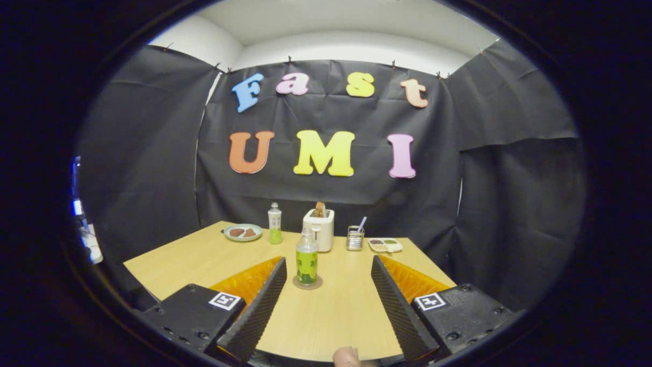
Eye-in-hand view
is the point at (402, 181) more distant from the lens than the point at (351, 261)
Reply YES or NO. YES
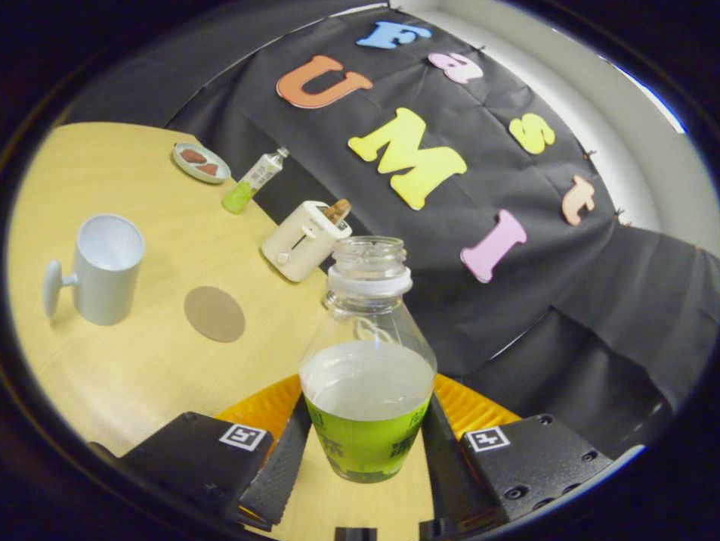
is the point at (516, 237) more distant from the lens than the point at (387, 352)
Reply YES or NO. YES
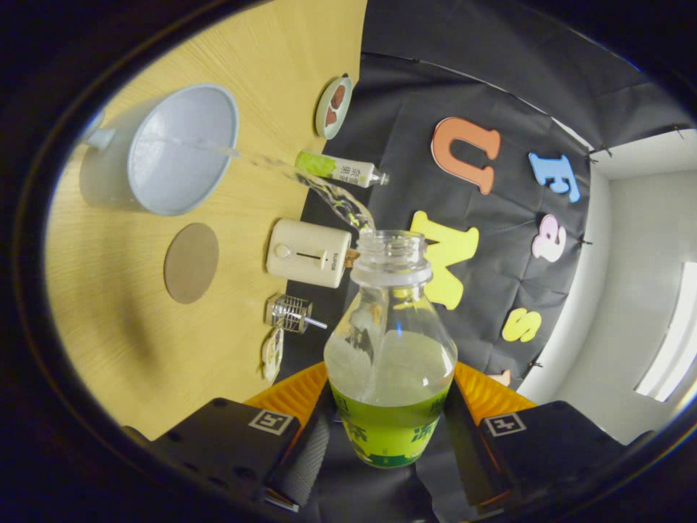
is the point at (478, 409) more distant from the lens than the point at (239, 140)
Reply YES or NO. NO
